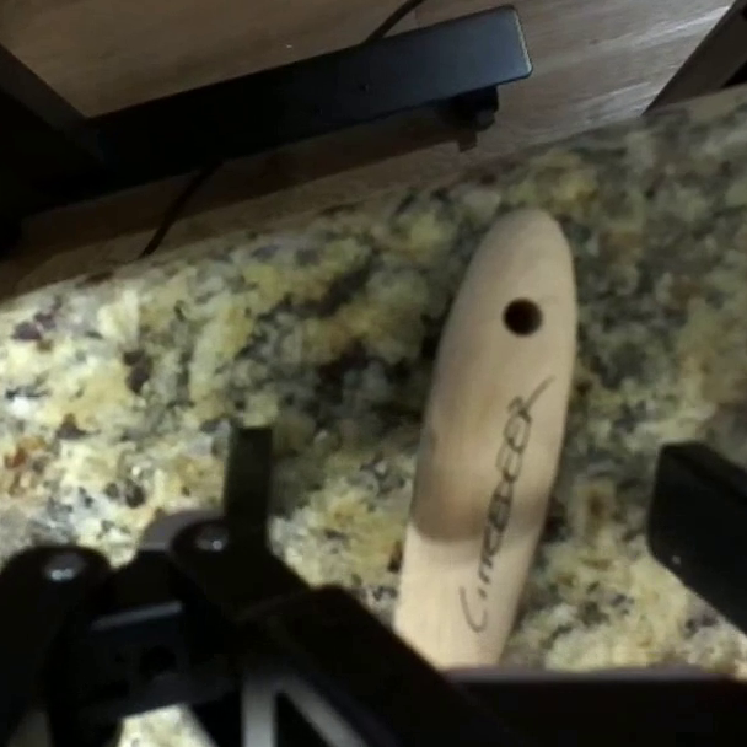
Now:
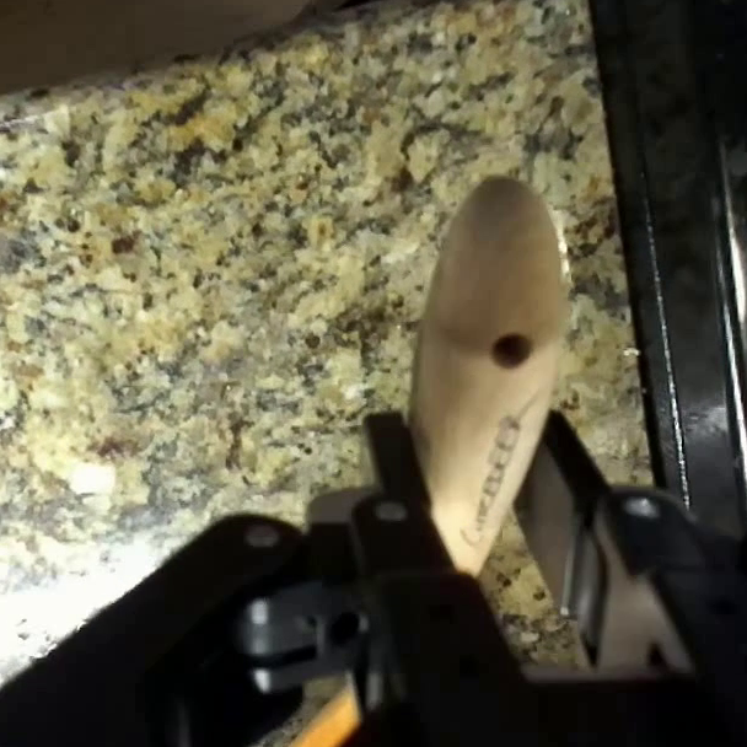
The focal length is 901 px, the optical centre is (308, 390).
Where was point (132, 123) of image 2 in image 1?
[242, 317]
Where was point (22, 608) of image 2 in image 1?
out of view
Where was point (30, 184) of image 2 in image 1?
[67, 425]
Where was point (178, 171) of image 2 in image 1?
[321, 398]
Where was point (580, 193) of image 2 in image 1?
out of view
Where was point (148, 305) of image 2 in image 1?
hidden
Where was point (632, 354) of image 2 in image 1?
out of view
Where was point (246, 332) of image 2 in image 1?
hidden
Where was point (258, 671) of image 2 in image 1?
on the gripper
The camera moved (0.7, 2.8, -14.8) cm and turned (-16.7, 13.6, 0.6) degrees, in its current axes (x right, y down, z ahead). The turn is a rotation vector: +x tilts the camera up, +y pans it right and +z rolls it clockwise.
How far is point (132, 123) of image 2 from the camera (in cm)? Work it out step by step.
Match in image 1: (242, 317)
Lens distortion: small
Without the rotation = (242, 317) rotated by (16.7, -13.6, -0.6) degrees = (2, 28)
Shift in x = 2 - 132 = -130 px
Pixels from centre = 2 - 308 = -306 px
Depth = (focal length * move right - pixels from centre * move ahead) / shift = (901 * 0.7 - (-306) * (-14.8)) / (-130) = (630.7 - 4528.8) / (-130) = -3898.1 / (-130) = 30.0 cm
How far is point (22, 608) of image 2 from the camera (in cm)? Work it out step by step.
Match in image 1: out of view, so can't triangulate
Depth ≈ 34.2 cm
